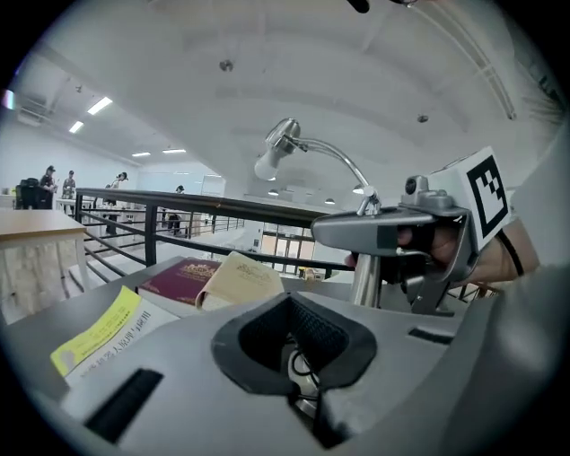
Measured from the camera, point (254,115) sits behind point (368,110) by 74 centimeters.
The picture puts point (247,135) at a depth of 374 centimeters.
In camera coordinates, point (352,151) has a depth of 369 centimeters.
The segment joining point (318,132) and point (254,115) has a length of 178 centimeters.
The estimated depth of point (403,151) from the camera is 288 centimeters.
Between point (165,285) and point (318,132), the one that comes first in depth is point (165,285).
